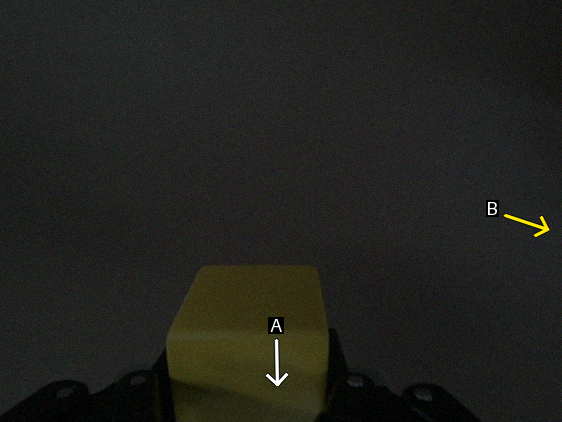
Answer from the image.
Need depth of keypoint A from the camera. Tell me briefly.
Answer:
Keypoint A sits about 11.4 cm away.
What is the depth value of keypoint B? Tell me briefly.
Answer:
Somewhere near 35.3 cm.
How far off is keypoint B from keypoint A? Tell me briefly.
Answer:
Best guess: 35.4 cm.
